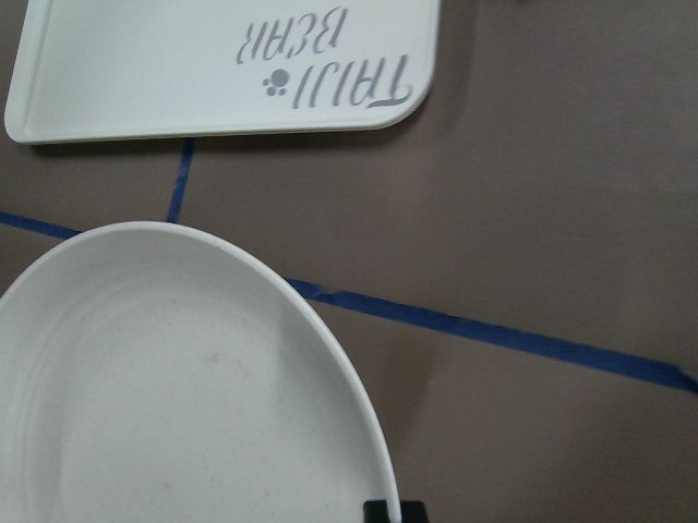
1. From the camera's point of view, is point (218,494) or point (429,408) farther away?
The farther one is point (429,408).
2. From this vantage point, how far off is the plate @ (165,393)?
Around 19.8 centimetres.
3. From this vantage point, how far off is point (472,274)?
Around 25.6 centimetres.
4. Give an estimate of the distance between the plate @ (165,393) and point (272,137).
It comes to 17.9 centimetres.
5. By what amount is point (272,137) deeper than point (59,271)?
11.9 centimetres behind.
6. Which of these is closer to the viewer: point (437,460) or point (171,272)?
Should be point (171,272).
